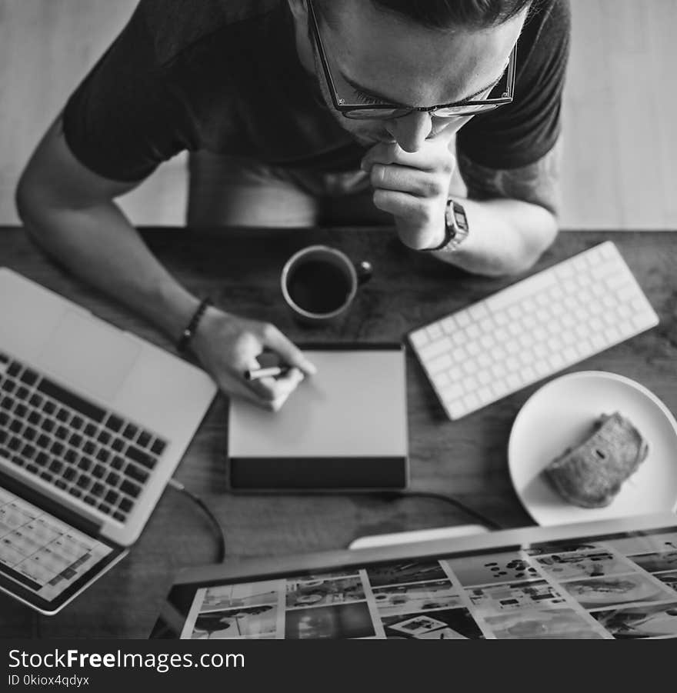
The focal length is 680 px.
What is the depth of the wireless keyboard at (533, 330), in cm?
88.0
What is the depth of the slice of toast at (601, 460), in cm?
81.3
